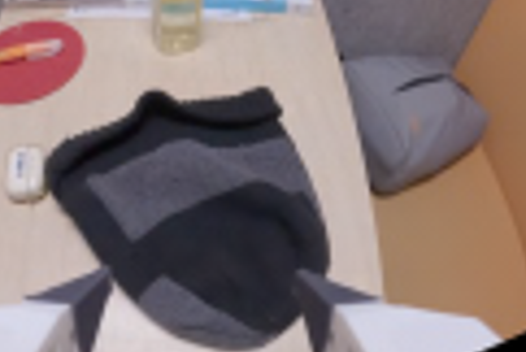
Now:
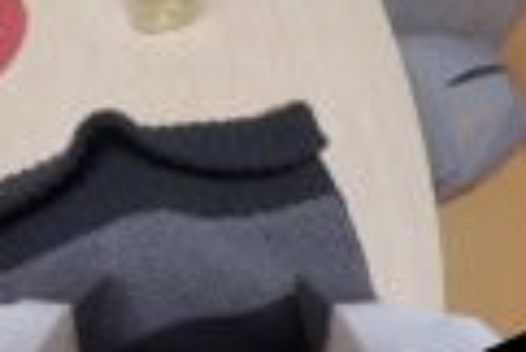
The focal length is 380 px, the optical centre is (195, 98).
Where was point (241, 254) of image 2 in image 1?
[232, 162]
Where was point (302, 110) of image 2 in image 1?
[265, 91]
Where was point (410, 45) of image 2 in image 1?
[366, 64]
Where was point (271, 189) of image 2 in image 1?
[248, 134]
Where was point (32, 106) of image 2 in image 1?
[97, 97]
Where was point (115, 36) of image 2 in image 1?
[147, 56]
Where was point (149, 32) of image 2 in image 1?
[169, 54]
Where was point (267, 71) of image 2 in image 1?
[246, 76]
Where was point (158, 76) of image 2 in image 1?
[178, 79]
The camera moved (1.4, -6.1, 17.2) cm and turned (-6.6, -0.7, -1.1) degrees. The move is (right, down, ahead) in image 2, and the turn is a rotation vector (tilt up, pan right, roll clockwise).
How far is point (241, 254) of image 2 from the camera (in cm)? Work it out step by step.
Same point in image 1: (232, 162)
Lens distortion: too large to triangulate
Depth by eye ≈ 18.7 cm
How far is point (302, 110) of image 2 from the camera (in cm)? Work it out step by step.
Same point in image 1: (265, 91)
Lens distortion: small
With the camera's turn undone = (265, 91) rotated by (6.6, 0.7, 1.1) degrees = (271, 48)
Shift in y = 48 - 110 = -62 px
Pixels from centre = 48 - 98 = -50 px
Depth = (focal length × move down - pixels from centre × move ahead) / shift = (380 × (-6.1) - (-50) × 17.2) / (-62) = (-2318 - (-860)) / (-62) = -1458 / (-62) = 23.5 cm
